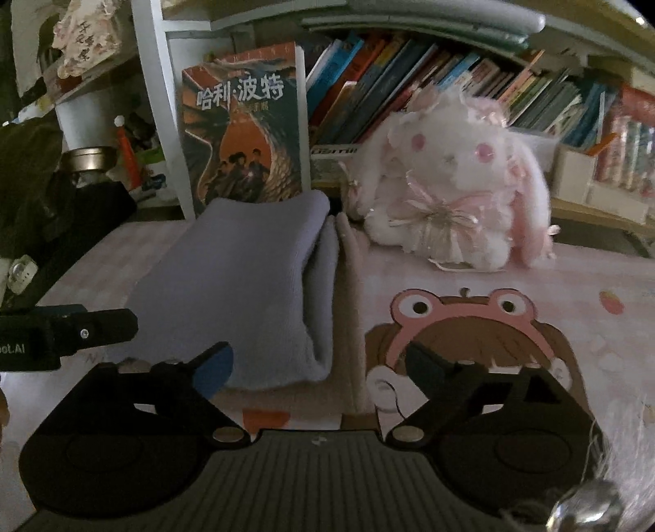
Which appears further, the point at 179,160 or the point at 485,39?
the point at 179,160

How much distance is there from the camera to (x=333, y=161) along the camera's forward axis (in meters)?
0.371

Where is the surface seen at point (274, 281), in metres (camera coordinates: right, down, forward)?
(-0.030, 0.006, 0.219)

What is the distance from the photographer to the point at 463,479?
40 millimetres

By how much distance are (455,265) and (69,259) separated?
0.575 m

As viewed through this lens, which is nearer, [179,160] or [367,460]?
[367,460]

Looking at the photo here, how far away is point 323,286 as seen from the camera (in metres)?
0.214

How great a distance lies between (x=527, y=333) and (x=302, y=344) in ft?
0.646

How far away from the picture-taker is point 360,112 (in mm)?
378

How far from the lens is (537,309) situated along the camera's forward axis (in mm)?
234

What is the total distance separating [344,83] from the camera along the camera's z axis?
352 mm

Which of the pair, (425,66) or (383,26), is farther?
(425,66)

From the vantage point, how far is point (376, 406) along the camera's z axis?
0.192m

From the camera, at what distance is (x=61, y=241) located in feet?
1.272

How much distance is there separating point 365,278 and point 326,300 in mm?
105

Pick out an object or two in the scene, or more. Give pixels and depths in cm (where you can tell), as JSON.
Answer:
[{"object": "folded lavender garment", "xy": [242, 287]}, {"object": "Harry Potter book", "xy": [246, 135], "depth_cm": 32.6}]

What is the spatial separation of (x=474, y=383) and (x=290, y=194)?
0.993 feet

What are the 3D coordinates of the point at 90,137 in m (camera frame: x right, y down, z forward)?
(-0.575, -0.344, 0.562)
